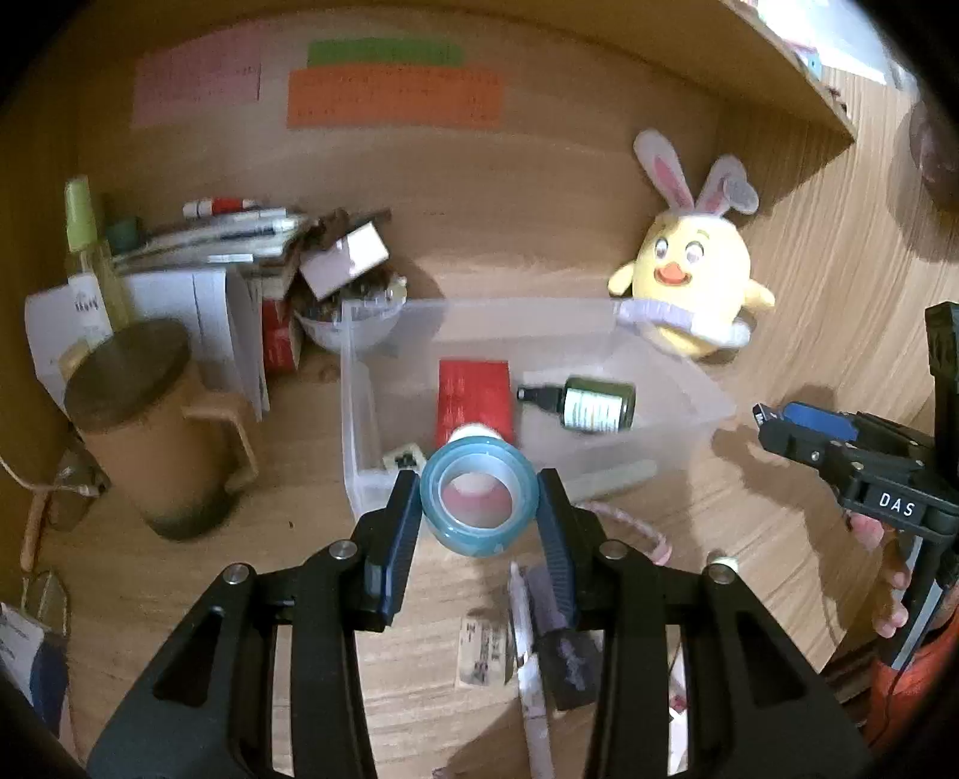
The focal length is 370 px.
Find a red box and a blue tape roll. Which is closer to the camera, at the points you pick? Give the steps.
Red box: pixel (474, 388), depth ≈ 27.9 cm
Blue tape roll: pixel (478, 453), depth ≈ 12.1 cm
Comparison: 12.1 < 27.9
Answer: blue tape roll
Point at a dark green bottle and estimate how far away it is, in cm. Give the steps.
Position in the image: (587, 404)
Edges: (571, 428), (579, 377)
Size in pixels = √((579 − 571)² + (428 − 377)²) = 52 px
Actual size ≈ 3.9 cm
Depth = focal length × actual size ÷ size in pixels = 370 × 3.9 ÷ 52 = 27.8 cm
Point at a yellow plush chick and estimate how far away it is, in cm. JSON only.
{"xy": [687, 274], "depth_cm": 34.2}
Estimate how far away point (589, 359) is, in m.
0.368
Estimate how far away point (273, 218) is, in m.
0.217
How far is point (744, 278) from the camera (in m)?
0.323
